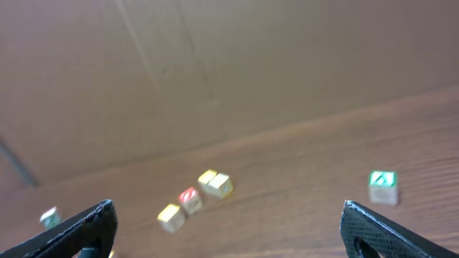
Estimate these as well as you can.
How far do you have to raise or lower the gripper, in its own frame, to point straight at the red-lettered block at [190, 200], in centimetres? You'd move 21.7 centimetres down.
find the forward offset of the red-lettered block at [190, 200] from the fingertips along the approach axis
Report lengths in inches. 9.9 inches along the approach axis.
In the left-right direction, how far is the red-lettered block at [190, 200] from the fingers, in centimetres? About 6.8 centimetres to the left, I think.
